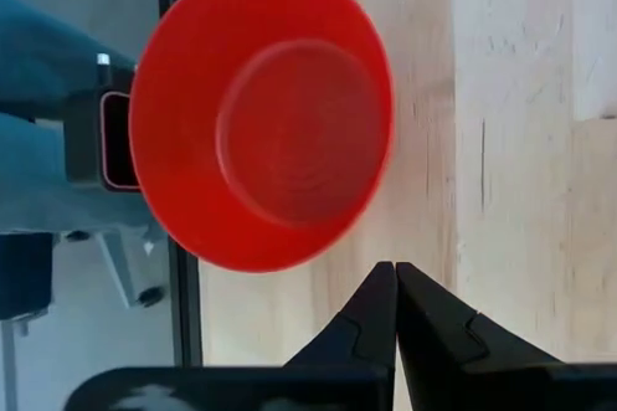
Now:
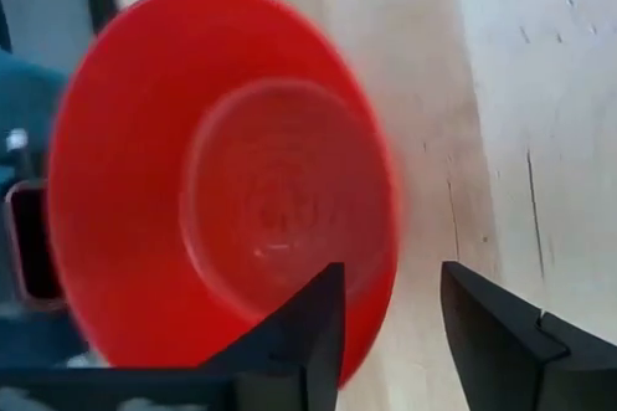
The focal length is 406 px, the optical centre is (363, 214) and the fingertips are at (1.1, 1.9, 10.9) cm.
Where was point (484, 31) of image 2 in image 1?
[466, 35]
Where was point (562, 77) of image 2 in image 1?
[512, 75]
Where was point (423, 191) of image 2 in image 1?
[409, 139]
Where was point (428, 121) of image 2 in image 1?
[419, 88]
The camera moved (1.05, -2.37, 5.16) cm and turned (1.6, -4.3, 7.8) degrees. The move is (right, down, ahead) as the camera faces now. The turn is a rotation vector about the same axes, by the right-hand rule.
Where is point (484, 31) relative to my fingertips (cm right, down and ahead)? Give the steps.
Match in image 1: (466, 35)
Lens distortion: small, but there's too little parallax to triangulate reliably
Estimated depth ≈ 11.5 cm
Right of the camera = (x - centre x) * depth / focal length = (484 - 363) * 11.5 / 406 = 3.4 cm
Down from the camera = (y - centre y) * depth / focal length = (31 - 214) * 11.5 / 406 = -5.2 cm
From the fingertips = (right, down, depth) - fingertips = (3.4, -5.2, 11.5) - (1.1, 1.9, 10.9) = (2.3, -7.1, 0.6) cm
Would the fingertips close on that exact spot? no
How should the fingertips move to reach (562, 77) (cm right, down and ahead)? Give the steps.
Match in image 1: (512, 75)
Lens distortion: small
Corrected for the turn = (512, 75) rotated by (-1.6, 4.3, -7.8) degrees = (526, 62)
Shift in x = 526 - 562 = -36 px
Pixels from centre = 526 - 363 = 163 px
Depth = (focal length * move right - pixels from centre * move ahead) / shift = (406 * 1.05 - 163 * 5.16) / (-36) = (426.3 - 841.08) / (-36) = -414.78 / (-36) = 11.5 cm
Right of the camera = (x - centre x) * depth / focal length = (562 - 363) * 11.5 / 406 = 5.6 cm
Down from the camera = (y - centre y) * depth / focal length = (77 - 214) * 11.5 / 406 = -3.9 cm
From the fingertips = (right, down, depth) - fingertips = (5.6, -3.9, 11.5) - (1.1, 1.9, 10.9) = (4.5, -5.8, 0.6) cm
Would the fingertips close on that exact spot? no
